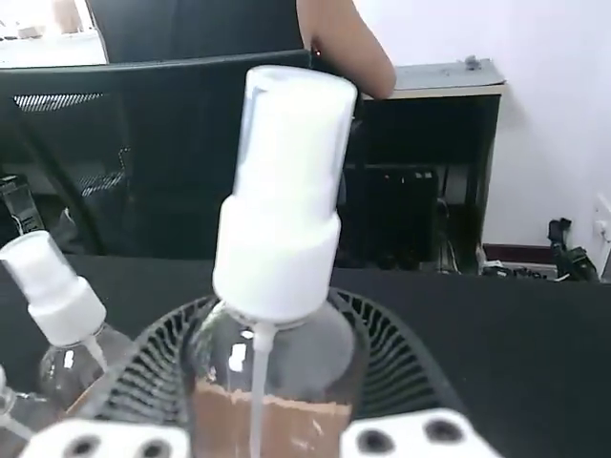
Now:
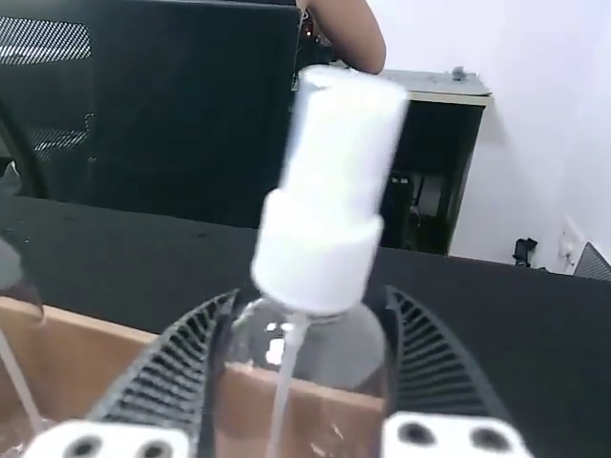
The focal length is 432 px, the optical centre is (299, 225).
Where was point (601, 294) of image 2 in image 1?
[596, 293]
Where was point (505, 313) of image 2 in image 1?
[506, 320]
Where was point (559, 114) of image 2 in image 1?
[578, 92]
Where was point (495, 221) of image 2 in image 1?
[525, 205]
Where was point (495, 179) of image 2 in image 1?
[521, 163]
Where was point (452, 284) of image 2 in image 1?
[458, 297]
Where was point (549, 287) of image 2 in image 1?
[547, 291]
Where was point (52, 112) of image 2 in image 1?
[95, 162]
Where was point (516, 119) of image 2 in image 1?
[534, 102]
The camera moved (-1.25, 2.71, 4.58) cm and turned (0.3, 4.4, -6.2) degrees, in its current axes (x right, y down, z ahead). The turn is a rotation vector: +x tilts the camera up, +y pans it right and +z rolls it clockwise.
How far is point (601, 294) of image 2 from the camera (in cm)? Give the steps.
Same point in image 1: (596, 293)
Lens distortion: small
With the camera's turn undone = (596, 293) rotated by (-0.3, -4.4, 6.2) degrees = (541, 321)
Shift in x = 541 - 601 = -60 px
Pixels from centre = 541 - 299 = 242 px
Depth = (focal length * move right - pixels from centre * move ahead) / shift = (432 * (-1.25) - 242 * 4.58) / (-60) = (-540 - 1108.36) / (-60) = -1648.36 / (-60) = 27.5 cm
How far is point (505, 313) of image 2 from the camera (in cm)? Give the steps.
Same point in image 1: (506, 320)
Lens distortion: small
With the camera's turn undone = (506, 320) rotated by (-0.3, -4.4, 6.2) degrees = (456, 339)
Shift in x = 456 - 505 = -49 px
Pixels from centre = 456 - 299 = 157 px
Depth = (focal length * move right - pixels from centre * move ahead) / shift = (432 * (-1.25) - 157 * 4.58) / (-49) = (-540 - 719.06) / (-49) = -1259.06 / (-49) = 25.7 cm
